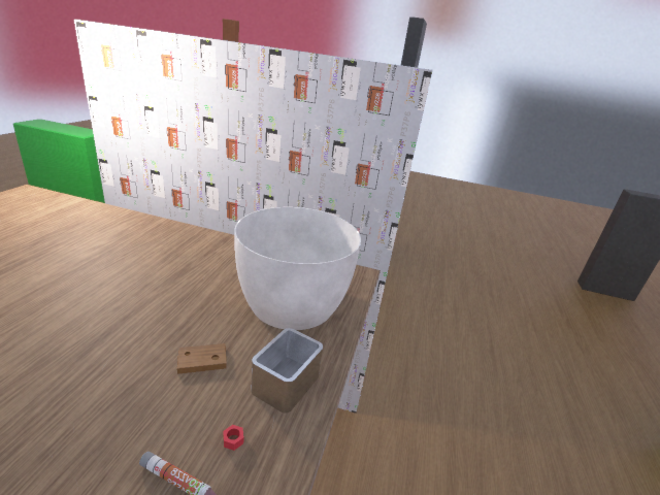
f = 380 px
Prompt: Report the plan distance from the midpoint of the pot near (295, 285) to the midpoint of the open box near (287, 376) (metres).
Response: 0.21

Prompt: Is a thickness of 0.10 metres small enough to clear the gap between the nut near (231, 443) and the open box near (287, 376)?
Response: no

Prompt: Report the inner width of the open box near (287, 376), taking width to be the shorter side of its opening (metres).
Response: 0.06

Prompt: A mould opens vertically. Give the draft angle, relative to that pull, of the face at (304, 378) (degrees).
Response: 0

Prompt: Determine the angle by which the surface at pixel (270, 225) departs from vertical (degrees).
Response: 3

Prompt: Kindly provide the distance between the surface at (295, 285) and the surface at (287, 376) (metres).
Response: 0.15

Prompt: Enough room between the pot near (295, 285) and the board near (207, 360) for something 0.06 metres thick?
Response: yes

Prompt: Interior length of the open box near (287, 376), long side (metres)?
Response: 0.09

